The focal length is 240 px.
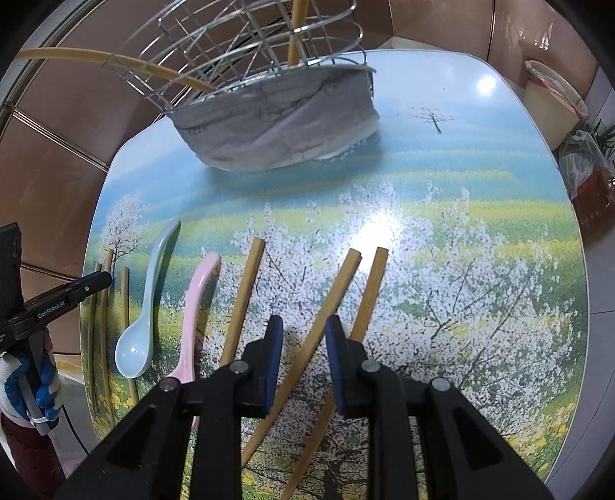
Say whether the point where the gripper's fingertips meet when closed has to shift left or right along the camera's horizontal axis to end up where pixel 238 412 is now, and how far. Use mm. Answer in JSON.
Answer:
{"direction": "left", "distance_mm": 21}

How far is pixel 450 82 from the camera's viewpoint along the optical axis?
14.5 cm

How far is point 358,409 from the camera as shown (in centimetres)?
6.2

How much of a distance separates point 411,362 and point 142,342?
20.5 cm

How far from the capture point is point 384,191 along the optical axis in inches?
5.64

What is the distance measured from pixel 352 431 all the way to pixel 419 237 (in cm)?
12.6

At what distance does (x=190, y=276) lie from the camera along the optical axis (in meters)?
0.174

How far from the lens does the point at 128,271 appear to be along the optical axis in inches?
8.04

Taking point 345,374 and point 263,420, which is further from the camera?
point 263,420

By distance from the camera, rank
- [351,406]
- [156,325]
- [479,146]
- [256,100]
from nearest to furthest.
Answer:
[351,406] → [256,100] → [479,146] → [156,325]

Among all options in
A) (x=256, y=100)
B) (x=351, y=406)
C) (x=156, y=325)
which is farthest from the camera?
(x=156, y=325)

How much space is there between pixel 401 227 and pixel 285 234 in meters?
0.076

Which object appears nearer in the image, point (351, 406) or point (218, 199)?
point (351, 406)

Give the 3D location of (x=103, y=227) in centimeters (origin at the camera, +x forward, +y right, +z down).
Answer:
(25.1, -29.7, -4.7)

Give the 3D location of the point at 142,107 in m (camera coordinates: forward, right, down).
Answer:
(0.293, -0.303, -0.282)

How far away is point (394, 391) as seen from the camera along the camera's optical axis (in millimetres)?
62

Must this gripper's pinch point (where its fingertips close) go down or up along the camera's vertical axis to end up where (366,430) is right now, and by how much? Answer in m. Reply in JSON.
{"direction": "down", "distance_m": 0.067}

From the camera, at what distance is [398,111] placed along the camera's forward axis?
0.154 meters

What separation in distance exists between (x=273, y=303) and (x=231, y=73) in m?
0.514

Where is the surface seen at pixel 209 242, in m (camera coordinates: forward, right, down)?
(0.175, -0.075, -0.013)

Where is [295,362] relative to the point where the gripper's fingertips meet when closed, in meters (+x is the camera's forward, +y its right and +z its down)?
(0.005, -0.007, 0.026)

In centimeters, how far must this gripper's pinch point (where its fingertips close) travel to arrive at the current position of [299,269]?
3.6

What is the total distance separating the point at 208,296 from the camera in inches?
6.50

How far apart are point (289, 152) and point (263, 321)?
0.355ft

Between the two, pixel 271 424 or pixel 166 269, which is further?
pixel 166 269

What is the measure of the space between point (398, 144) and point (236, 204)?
0.131 metres

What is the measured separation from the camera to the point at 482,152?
0.126 meters
